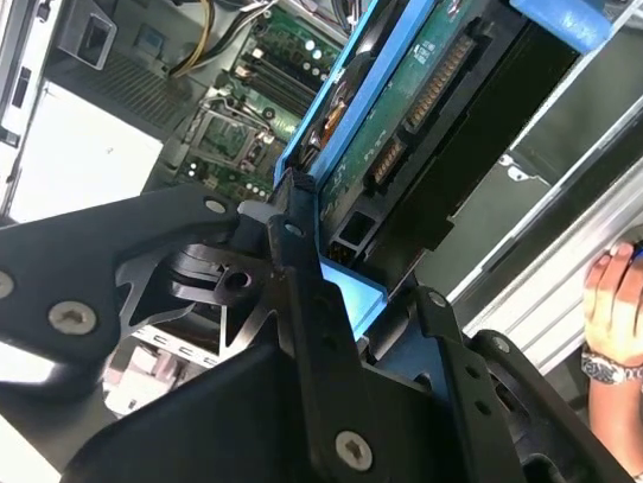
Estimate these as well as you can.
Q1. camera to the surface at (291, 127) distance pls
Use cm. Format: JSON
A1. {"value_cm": 44.3}

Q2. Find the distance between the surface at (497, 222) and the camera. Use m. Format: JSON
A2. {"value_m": 0.366}

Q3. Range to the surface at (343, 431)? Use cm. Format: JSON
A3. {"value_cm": 6.5}

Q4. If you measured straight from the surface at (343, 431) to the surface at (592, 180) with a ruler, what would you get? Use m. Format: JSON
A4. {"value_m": 0.302}

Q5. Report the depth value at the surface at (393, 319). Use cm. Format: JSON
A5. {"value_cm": 12.7}

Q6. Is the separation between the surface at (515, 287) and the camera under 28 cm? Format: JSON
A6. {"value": false}

